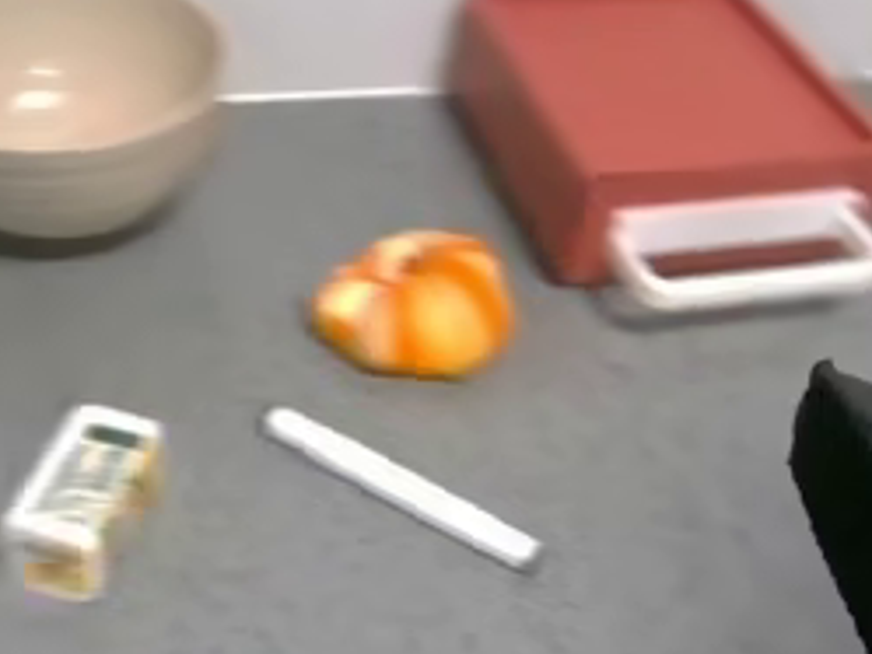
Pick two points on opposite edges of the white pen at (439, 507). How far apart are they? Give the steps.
Physical size: about 14.7 cm
Endpoints: (269, 416), (537, 560)
Size in pixels = sqrt((537 - 269)^2 + (560 - 416)^2) = 304 px
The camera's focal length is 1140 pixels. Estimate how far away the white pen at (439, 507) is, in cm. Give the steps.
Distance from the camera = focal length * physical size / size in pixels = 1140 * 14.7 / 304 = 55.1 cm
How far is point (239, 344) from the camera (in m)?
0.612
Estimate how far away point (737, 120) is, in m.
0.654
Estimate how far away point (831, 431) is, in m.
0.112
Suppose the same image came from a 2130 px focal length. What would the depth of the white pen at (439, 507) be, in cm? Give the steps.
Distance from the camera = focal length * physical size / size in pixels = 2130 * 14.7 / 304 = 103.0 cm
